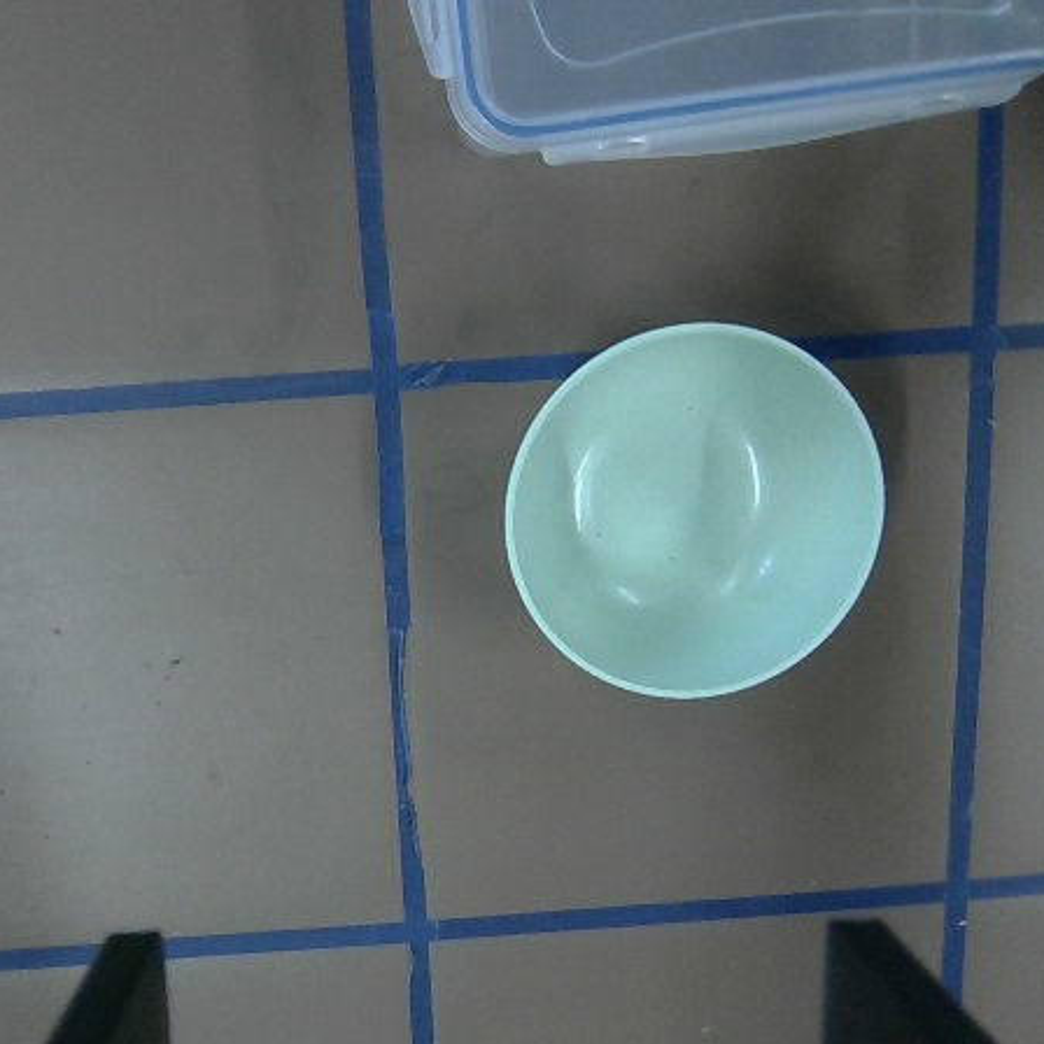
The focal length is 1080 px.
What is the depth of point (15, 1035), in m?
0.486
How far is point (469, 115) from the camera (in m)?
0.341
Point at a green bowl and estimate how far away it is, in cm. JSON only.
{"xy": [695, 490], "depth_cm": 43.9}
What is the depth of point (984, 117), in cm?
41.5
